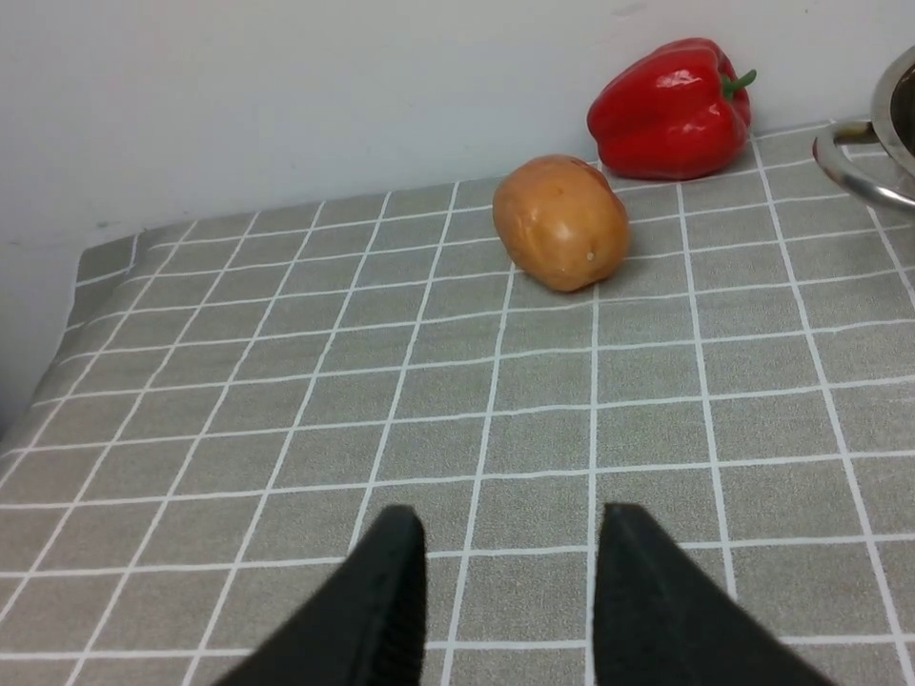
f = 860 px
**For a two-finger grasp, how wide is the red pepper at pixel (667, 120) in m? Roughly is fine.**
about 0.09m

**How far from the camera would you say the red pepper at pixel (667, 120) is in m? Roughly is fine.**
about 0.48m

